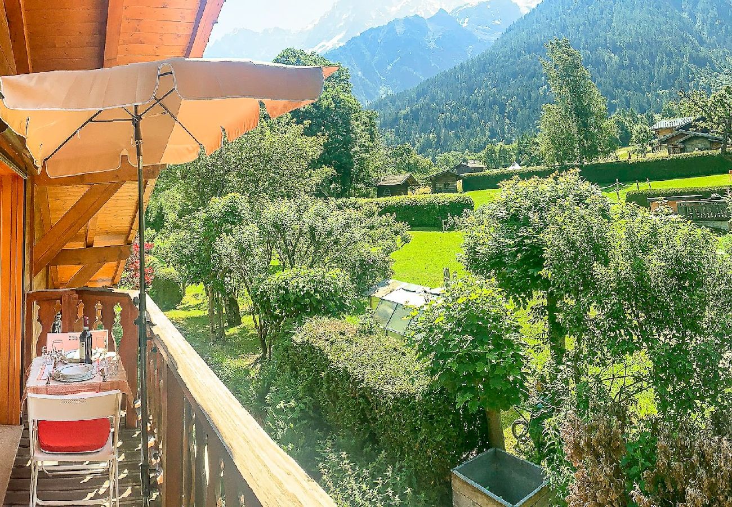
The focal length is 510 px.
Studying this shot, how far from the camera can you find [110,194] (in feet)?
17.5

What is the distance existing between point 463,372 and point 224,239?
719 cm

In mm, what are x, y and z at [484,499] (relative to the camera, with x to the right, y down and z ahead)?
(1155, 2400, 4926)

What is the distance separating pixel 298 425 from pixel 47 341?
419cm

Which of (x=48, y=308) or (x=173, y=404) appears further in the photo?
(x=48, y=308)

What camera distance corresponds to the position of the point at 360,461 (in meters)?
6.16

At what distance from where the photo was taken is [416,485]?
5.58 meters

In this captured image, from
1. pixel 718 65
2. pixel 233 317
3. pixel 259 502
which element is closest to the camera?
pixel 259 502

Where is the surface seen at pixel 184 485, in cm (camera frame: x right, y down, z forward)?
(-76, 97, 211)

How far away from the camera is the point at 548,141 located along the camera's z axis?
39312 mm

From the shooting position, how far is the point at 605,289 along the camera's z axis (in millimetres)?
5004

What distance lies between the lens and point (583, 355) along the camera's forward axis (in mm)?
5395

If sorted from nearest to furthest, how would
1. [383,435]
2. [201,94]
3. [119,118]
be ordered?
[201,94], [119,118], [383,435]

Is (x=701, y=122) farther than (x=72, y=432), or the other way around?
(x=701, y=122)

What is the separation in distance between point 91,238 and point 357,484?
20.4 ft

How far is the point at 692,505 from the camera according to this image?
333cm

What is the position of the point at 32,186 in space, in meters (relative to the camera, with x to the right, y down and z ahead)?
(-3.16, -0.63, 4.80)

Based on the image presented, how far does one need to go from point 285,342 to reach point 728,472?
627cm

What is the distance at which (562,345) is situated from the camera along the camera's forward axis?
687 cm

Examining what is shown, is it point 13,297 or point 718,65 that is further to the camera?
point 718,65

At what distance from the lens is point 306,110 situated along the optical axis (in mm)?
40000

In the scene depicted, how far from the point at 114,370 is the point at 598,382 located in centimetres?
421

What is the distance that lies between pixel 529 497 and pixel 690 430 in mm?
1682
